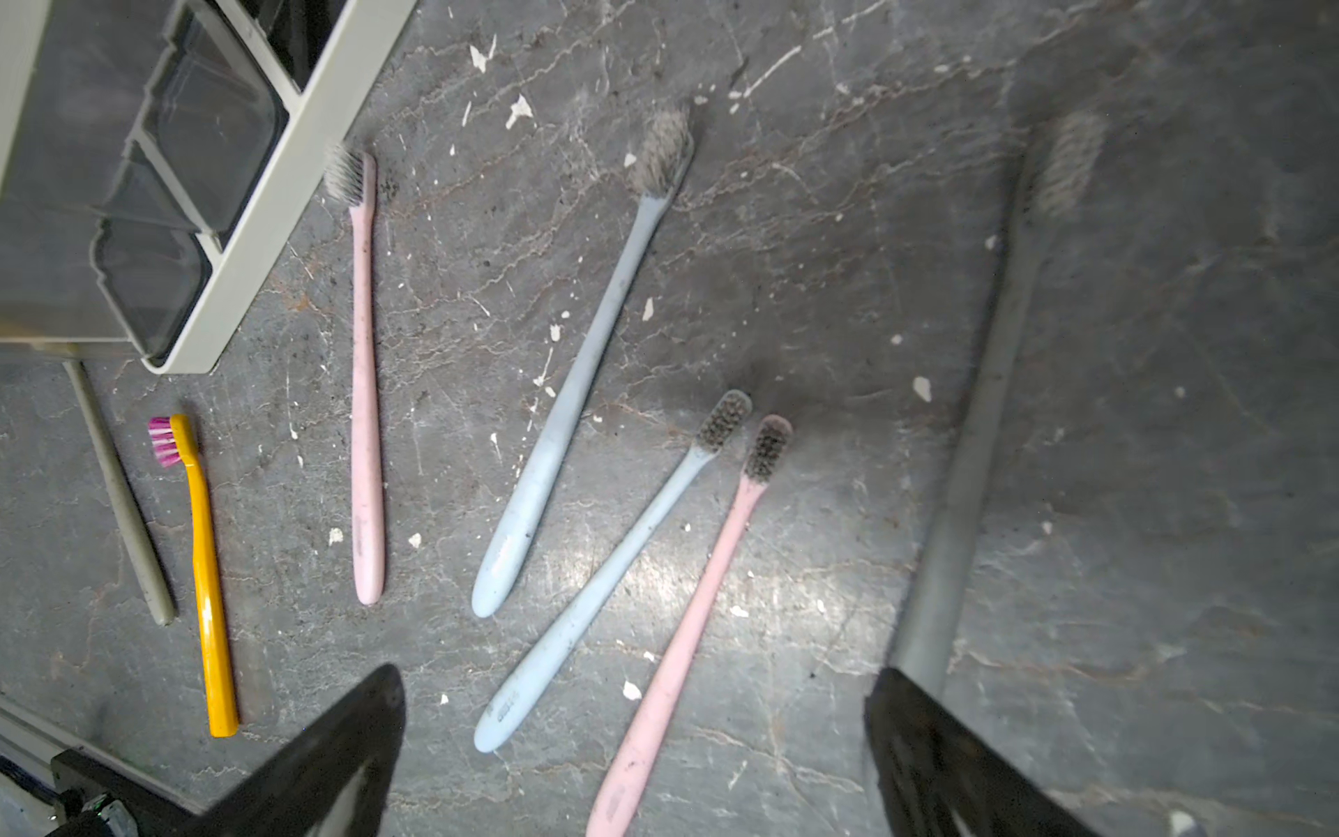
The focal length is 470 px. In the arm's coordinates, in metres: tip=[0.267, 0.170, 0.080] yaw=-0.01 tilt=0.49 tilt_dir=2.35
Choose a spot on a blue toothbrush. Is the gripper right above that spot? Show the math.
Blue toothbrush: pixel (598, 594)
Going straight down, the gripper lands at: (719, 558)
Error right in the picture ≈ -0.045 m
Error up in the picture ≈ -0.019 m
Picture right, in the arm's axes = (cos(yaw), sin(yaw)) = (cos(-0.01), sin(-0.01)) = (1.000, -0.010)
Picture up, in the arm's axes = (-sin(yaw), cos(yaw)) = (0.010, 1.000)
Move = error right × picture right + error up × picture up = -0.045 × (1.000, -0.010) + (-0.019) × (0.010, 1.000) = (-0.045, -0.019) m
New position = tip + move = (0.267, 0.170) + (-0.045, -0.019) = (0.222, 0.151) m
Length of the move = √((-0.045)² + (-0.019)²) = 0.049 m
Lined up (within 0.02 m)? 0.049 ≥ 0.02, so no
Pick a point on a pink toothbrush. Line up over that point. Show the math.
Pink toothbrush: pixel (694, 616)
Going straight down, the gripper lands at: (719, 558)
Error right in the picture ≈ -0.009 m
Error up in the picture ≈ -0.021 m
Picture right, in the arm's axes = (cos(yaw), sin(yaw)) = (cos(-0.01), sin(-0.01)) = (1.000, -0.010)
Picture up, in the arm's axes = (-sin(yaw), cos(yaw)) = (0.010, 1.000)
Move = error right × picture right + error up × picture up = -0.009 × (1.000, -0.010) + (-0.021) × (0.010, 1.000) = (-0.009, -0.021) m
New position = tip + move = (0.267, 0.170) + (-0.009, -0.021) = (0.258, 0.149) m
Length of the move = √((-0.009)² + (-0.021)²) = 0.023 m
Lined up before moving (within 0.02 m)? 0.023 ≥ 0.02, so no
